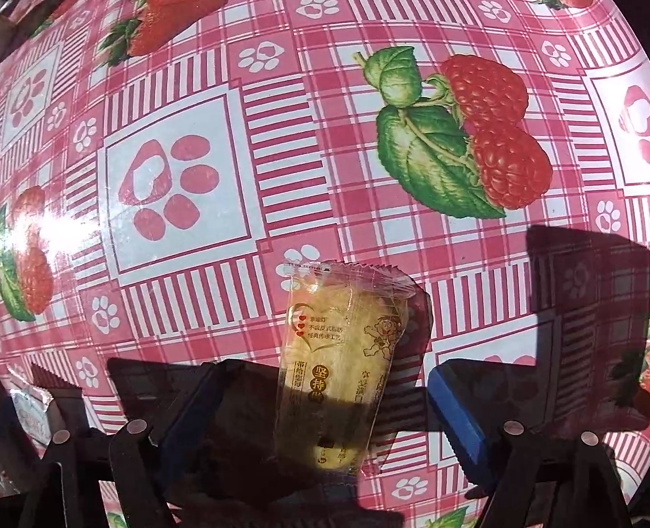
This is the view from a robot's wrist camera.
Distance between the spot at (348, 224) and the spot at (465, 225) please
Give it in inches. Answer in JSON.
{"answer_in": 1.7}
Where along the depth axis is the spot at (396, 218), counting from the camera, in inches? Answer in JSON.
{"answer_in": 4.0}
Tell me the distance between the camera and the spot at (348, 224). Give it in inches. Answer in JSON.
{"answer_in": 4.0}
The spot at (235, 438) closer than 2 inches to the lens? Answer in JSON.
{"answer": false}
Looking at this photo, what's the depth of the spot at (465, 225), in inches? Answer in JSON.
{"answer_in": 4.0}
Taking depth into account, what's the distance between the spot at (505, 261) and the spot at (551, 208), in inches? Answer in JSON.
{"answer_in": 1.4}
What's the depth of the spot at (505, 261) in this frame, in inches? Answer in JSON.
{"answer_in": 4.0}
